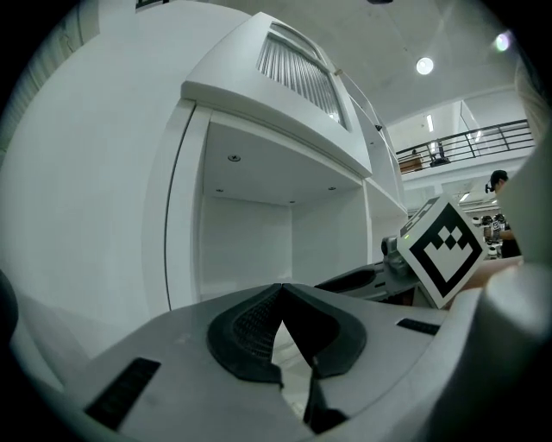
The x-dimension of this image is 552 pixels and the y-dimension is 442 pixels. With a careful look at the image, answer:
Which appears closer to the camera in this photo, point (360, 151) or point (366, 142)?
point (360, 151)

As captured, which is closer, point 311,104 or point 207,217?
point 311,104

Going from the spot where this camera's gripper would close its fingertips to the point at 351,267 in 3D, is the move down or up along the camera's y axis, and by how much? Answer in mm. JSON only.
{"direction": "down", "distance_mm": 36}

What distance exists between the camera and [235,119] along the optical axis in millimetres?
95

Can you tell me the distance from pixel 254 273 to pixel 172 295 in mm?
281

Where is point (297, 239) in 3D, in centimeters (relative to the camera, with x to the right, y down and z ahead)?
(5.5, 5.5, 37.2)

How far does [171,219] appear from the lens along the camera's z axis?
68mm

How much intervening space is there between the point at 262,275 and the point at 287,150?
0.311 meters

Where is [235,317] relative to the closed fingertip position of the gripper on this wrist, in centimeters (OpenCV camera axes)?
(-2.9, -0.4, -5.4)

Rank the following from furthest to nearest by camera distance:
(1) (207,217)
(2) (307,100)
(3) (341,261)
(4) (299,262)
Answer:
(4) (299,262), (1) (207,217), (3) (341,261), (2) (307,100)

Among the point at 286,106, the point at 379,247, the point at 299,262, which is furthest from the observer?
the point at 379,247

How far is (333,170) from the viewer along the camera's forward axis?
0.170 metres

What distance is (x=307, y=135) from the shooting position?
0.425ft

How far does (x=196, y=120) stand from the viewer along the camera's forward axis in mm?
76

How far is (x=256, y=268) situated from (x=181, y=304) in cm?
27.6

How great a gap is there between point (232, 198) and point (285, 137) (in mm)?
229

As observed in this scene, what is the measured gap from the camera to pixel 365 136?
1.493 ft

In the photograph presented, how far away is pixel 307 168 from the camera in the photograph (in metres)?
0.171

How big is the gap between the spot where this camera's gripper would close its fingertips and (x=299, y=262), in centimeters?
25.6

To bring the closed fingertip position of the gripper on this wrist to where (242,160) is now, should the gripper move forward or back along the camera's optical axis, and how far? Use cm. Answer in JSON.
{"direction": "forward", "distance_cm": 3.7}

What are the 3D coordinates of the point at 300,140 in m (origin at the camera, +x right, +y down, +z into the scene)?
(0.025, -0.091, 0.132)

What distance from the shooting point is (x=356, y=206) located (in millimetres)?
223

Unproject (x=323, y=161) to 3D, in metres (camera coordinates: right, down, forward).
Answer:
(0.059, -0.076, 0.156)

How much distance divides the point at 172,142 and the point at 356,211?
272 millimetres

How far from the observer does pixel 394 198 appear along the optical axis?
0.437 metres

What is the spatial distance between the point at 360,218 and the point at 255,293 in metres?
0.219

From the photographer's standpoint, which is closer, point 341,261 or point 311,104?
point 311,104
